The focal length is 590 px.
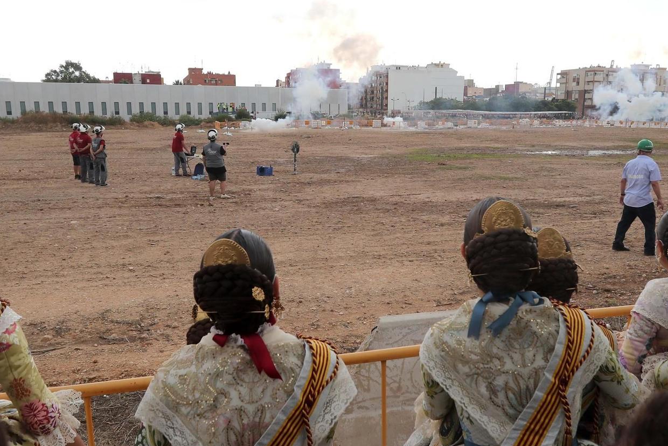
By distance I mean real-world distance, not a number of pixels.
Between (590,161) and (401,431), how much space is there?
906 inches

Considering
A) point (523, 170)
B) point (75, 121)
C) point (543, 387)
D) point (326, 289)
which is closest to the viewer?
point (543, 387)

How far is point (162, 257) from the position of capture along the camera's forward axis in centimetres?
953

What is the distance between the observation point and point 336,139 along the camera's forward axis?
37.6 m

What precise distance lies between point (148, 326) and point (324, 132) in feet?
131

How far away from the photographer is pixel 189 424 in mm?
1804

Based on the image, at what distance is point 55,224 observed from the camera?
11.8m

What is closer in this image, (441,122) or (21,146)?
(21,146)

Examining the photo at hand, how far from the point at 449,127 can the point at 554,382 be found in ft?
178

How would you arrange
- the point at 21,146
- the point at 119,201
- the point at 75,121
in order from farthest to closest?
1. the point at 75,121
2. the point at 21,146
3. the point at 119,201

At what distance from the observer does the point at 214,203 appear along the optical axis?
14.1 m

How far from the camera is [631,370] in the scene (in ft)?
8.71

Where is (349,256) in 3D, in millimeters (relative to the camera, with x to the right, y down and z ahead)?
(253, 539, 9497)

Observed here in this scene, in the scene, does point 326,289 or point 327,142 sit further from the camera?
point 327,142

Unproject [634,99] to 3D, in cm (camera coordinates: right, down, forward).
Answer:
(4071, -1671, 7812)

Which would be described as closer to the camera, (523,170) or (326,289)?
(326,289)

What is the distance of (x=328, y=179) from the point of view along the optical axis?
18.5 m

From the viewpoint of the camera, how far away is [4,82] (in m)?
65.4

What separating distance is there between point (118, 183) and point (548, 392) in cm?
1690

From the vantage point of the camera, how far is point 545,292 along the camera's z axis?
7.78ft

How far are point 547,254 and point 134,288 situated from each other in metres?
6.76

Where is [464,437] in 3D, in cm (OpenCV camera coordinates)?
(46, 75, 208)

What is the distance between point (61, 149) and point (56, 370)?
997 inches
